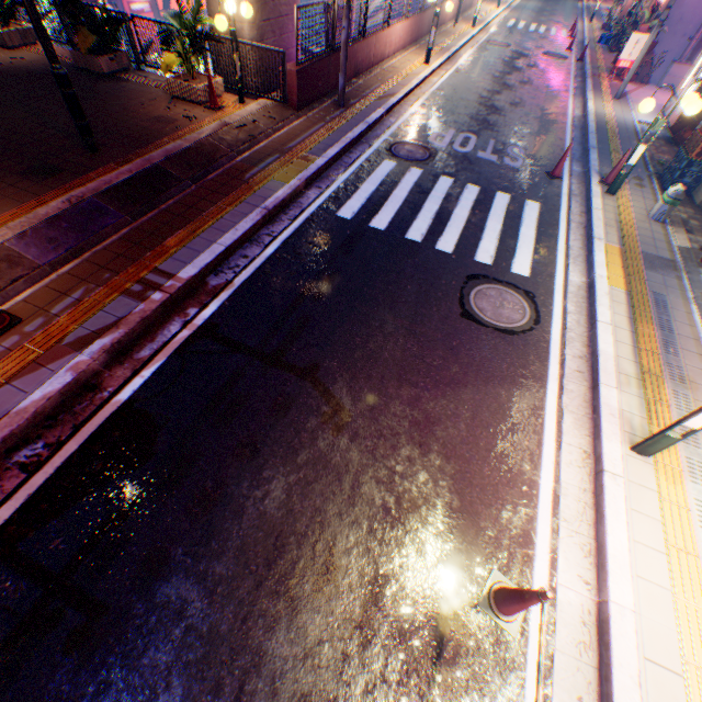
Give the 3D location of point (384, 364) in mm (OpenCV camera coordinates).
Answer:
(485, 199, 5094)

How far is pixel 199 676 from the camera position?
9.53 ft

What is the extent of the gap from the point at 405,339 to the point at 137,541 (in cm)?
410

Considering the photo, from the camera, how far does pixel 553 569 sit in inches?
144

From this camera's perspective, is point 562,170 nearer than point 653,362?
No

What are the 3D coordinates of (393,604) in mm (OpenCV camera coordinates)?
(401, 2409, 3330)

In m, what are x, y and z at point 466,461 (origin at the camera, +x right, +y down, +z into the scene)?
(1.42, 1.35, 4.30)

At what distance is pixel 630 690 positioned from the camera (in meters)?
2.95

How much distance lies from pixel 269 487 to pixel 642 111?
34.0ft

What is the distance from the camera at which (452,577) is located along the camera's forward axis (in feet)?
11.5

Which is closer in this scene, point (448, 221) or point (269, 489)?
point (269, 489)

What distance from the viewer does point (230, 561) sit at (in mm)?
3424

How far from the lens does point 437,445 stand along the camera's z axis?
173 inches

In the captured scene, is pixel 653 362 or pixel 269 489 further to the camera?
pixel 653 362

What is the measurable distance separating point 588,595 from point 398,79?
16.0 metres

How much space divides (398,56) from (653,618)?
19682 millimetres

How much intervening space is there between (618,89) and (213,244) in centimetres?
1781

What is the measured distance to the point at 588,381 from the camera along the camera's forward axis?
525 centimetres

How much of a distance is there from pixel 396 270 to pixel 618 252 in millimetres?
4705

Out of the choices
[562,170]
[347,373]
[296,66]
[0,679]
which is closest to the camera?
[0,679]

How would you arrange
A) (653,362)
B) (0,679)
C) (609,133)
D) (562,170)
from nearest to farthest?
(0,679) < (653,362) < (562,170) < (609,133)

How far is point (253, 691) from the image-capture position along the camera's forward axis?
113 inches

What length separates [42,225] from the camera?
18.5 feet
